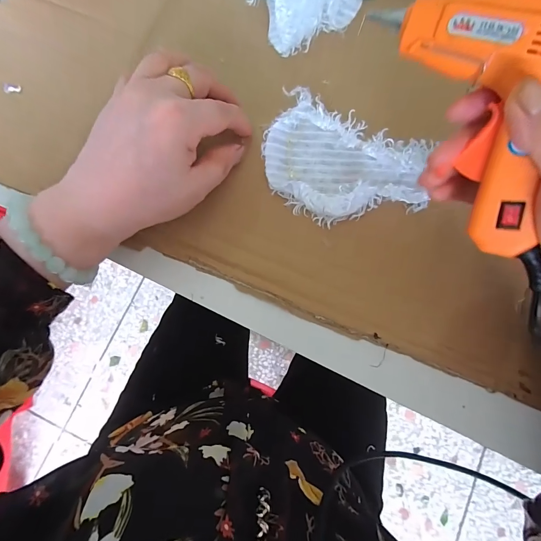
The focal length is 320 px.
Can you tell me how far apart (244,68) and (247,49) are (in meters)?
0.02

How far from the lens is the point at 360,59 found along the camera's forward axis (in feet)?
0.84

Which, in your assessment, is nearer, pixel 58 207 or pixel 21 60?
pixel 58 207

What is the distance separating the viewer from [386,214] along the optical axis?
0.777 feet

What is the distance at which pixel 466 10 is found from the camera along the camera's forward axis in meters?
0.15

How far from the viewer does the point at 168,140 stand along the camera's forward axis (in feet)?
0.59

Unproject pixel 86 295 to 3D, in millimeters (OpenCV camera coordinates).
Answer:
(-604, 82, 1043)

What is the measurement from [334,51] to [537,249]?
0.21 metres

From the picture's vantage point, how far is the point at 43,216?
0.18 meters

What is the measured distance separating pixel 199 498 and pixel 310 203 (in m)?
0.20

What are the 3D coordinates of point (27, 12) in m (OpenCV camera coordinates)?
(-0.210, -0.224, 0.275)

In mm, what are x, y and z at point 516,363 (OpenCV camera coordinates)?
(171, 65, 221)

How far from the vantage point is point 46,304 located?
0.653 feet

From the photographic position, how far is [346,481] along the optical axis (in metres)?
0.31

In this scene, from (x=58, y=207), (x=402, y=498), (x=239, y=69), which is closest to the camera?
(x=58, y=207)

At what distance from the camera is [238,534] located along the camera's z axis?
180 mm

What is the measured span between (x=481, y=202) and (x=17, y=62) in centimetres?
36.5

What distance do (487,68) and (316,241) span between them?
0.431 ft

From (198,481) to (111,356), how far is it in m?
0.94

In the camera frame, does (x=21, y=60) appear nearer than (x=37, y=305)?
No

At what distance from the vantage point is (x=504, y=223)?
0.558ft

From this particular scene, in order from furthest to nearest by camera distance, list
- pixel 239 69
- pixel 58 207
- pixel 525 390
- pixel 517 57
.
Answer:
pixel 239 69
pixel 525 390
pixel 58 207
pixel 517 57
